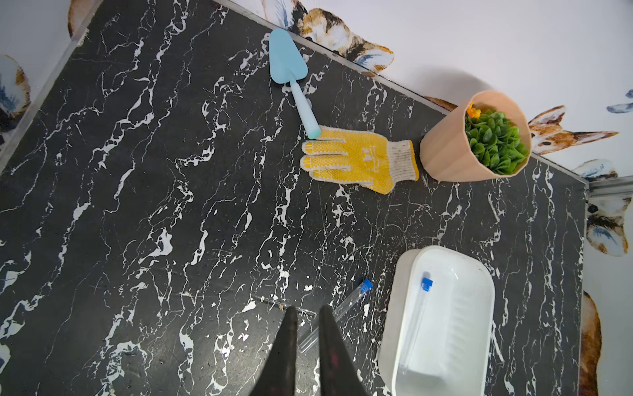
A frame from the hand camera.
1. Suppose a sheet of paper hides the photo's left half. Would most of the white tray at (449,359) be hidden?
no
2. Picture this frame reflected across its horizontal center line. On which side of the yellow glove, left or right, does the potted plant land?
right
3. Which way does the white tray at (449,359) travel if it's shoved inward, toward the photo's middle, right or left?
left
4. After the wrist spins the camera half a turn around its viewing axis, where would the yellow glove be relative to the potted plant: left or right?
right
